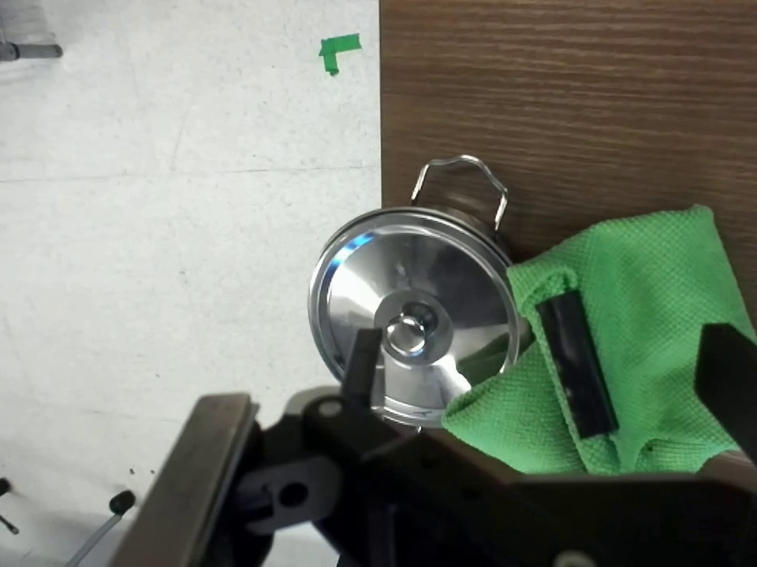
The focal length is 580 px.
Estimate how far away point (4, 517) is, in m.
1.82
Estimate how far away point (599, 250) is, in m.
0.22
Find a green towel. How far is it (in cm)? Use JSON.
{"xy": [662, 292], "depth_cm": 20.9}
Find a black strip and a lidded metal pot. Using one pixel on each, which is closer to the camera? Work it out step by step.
Black strip: pixel (577, 365), depth ≈ 21.3 cm
Lidded metal pot: pixel (423, 304), depth ≈ 26.3 cm
Depths: 21.3 < 26.3
Answer: black strip
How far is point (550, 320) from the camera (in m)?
0.21
